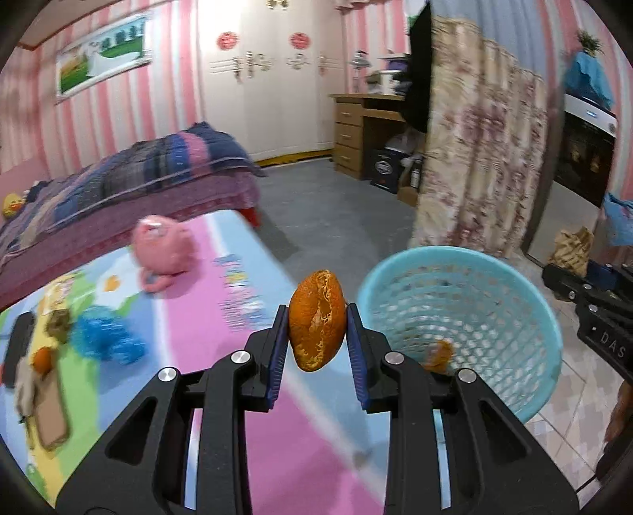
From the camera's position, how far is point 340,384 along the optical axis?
18.4 centimetres

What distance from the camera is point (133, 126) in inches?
75.43

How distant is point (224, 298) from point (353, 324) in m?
0.21

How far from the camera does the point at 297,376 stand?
0.630 ft

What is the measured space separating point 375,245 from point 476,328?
926 millimetres

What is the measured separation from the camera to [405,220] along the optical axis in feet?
4.74

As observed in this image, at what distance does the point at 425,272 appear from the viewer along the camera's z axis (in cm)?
31.7

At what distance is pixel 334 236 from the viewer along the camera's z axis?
4.286 ft

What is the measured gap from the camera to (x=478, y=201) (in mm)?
697

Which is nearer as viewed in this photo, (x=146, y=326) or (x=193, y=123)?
(x=146, y=326)

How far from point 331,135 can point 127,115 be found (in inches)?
96.56

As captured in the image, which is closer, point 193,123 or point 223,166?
point 223,166

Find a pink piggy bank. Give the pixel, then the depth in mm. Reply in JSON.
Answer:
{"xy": [164, 246], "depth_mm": 265}

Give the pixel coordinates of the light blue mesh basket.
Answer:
(514,285)

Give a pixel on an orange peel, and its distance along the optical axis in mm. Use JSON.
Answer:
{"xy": [317, 319], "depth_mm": 102}

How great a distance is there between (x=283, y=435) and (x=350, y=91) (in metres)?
3.03

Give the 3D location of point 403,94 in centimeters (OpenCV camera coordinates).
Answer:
(54.5, -98.0, 122.7)

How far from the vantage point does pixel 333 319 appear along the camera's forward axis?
102mm

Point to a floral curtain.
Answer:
(475, 159)

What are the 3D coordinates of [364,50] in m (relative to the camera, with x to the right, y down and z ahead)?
(0.513, -2.153, 1.911)

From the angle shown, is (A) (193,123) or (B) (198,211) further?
(A) (193,123)

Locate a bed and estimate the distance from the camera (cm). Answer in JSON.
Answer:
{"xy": [131, 186], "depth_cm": 77.9}

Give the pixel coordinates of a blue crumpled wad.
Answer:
[105,337]
